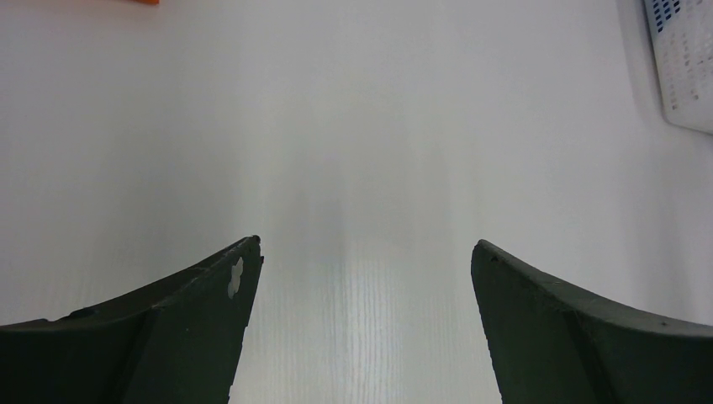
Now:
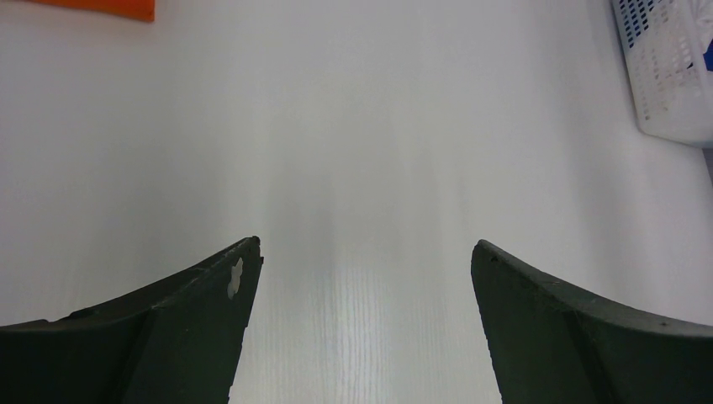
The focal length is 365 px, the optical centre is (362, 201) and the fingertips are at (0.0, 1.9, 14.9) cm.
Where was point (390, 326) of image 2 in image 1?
[402, 323]
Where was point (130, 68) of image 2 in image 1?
[135, 57]
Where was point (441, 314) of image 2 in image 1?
[452, 311]
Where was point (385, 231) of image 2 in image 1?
[396, 226]
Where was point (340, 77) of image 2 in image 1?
[351, 69]
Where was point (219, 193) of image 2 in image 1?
[227, 187]
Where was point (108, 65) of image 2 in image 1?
[112, 53]
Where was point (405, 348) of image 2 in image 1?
[416, 345]
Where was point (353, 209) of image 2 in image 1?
[364, 203]
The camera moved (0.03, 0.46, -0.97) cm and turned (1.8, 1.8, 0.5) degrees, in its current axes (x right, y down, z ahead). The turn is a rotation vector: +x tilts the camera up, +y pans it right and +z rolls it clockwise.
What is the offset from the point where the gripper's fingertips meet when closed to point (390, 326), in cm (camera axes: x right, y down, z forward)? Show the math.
Match in image 1: (402, 323)
Lens distortion: small
Without the rotation = (402, 323) rotated by (-1.8, -1.8, -0.5) degrees = (392, 335)
Disparity in y = 335 − 326 = 9 px, too small to triangulate
Depth ≈ 31.9 cm
Right of the camera = (x − centre x) × depth ÷ focal length = (390 − 362) × 31.9 ÷ 365 = 2.4 cm
Down from the camera = (y − centre y) × depth ÷ focal length = (326 − 201) × 31.9 ÷ 365 = 10.9 cm
From the fingertips = (right, down, depth) − fingertips = (2.4, 10.9, 31.9) − (0.0, 1.9, 14.9) = (2.4, 9.0, 17.0) cm
Would the fingertips close on that exact spot? no
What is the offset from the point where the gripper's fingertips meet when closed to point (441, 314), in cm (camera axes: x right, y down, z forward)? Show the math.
Match in image 1: (452, 311)
Lens distortion: small
Without the rotation = (452, 311) rotated by (-1.8, -1.8, -0.5) degrees = (442, 322)
Disparity in y = 322 − 314 = 8 px, too small to triangulate
Depth ≈ 34.3 cm
Right of the camera = (x − centre x) × depth ÷ focal length = (441 − 362) × 34.3 ÷ 365 = 7.4 cm
Down from the camera = (y − centre y) × depth ÷ focal length = (314 − 201) × 34.3 ÷ 365 = 10.6 cm
From the fingertips = (right, down, depth) − fingertips = (7.4, 10.6, 34.3) − (0.0, 1.9, 14.9) = (7.4, 8.7, 19.4) cm
Would the fingertips close on that exact spot? no
